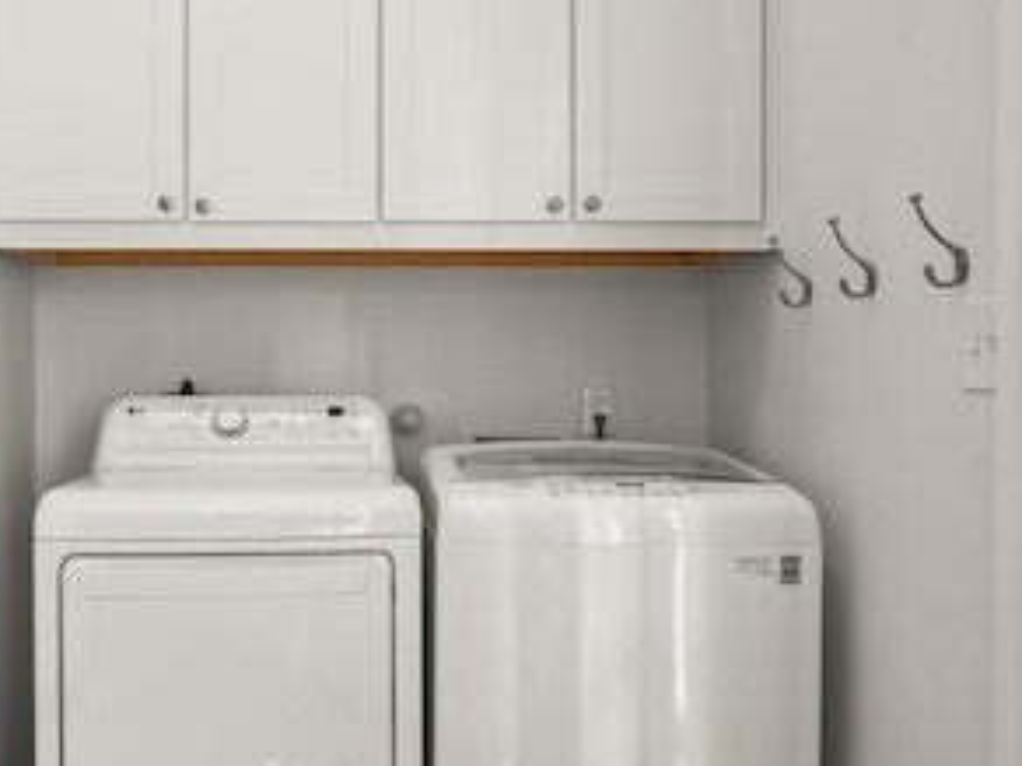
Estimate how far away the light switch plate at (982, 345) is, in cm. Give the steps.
Opposite edges: (980, 298), (979, 393)
Physical span ~ 12.3 cm
Span in the image = sqrt((980 - 979)**2 + (393 - 298)**2) = 95 px
Focal length ~ 1120 px
Distance from the camera = focal length * physical span / span in the image = 1120 * 12.3 / 95 = 145.0 cm
